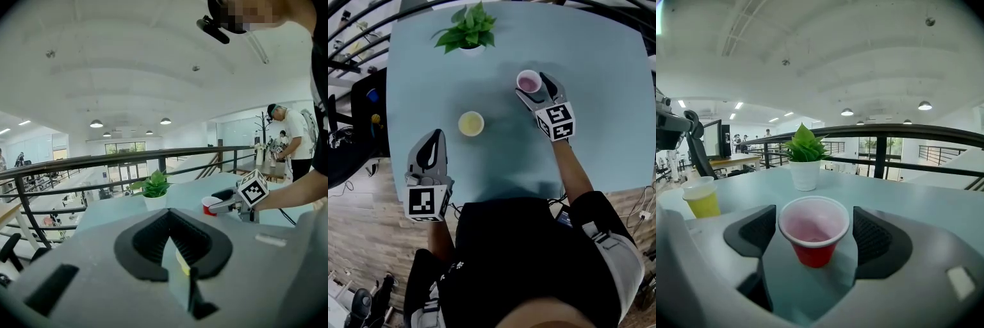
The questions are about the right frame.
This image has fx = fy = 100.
| nearest pick (the point at [800, 155], the point at [794, 90]) | The point at [800, 155]. |
| the point at [888, 128] range from camera | 18.7 inches. |
| the point at [794, 155]-the point at [856, 99] closer to camera | The point at [794, 155]. |
| depth reading for the point at [726, 117] | 160.5 inches. |
